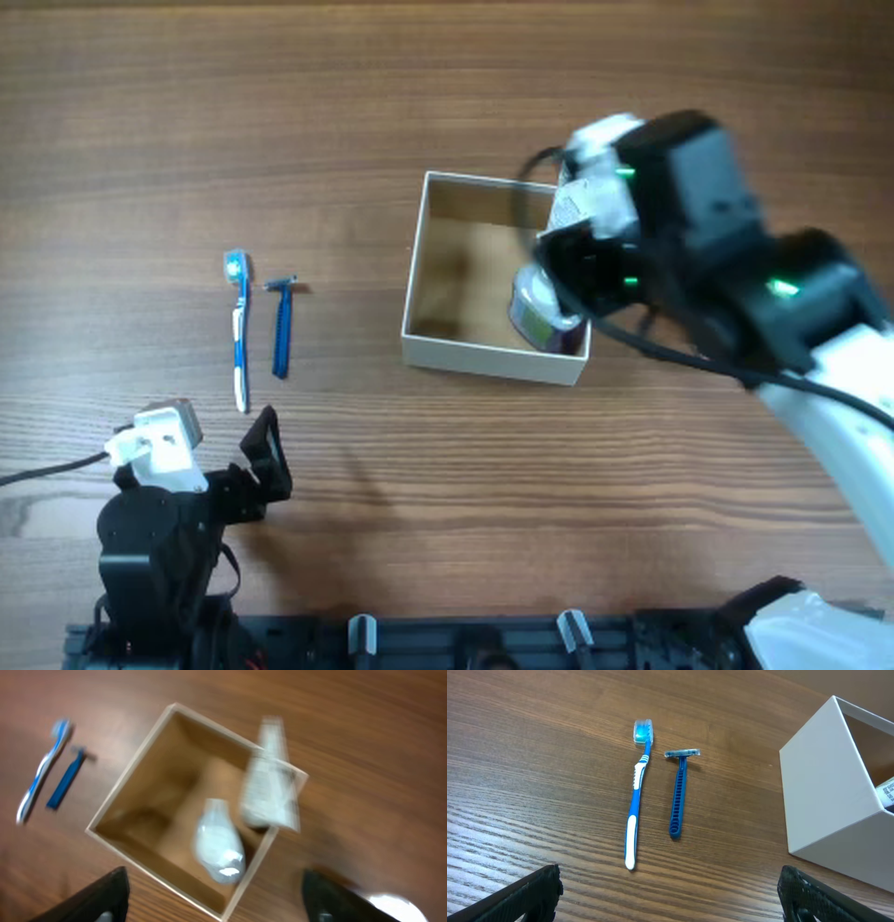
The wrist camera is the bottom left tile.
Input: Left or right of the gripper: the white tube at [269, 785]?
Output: right
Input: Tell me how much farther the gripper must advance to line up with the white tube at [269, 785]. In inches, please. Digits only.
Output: 3.7
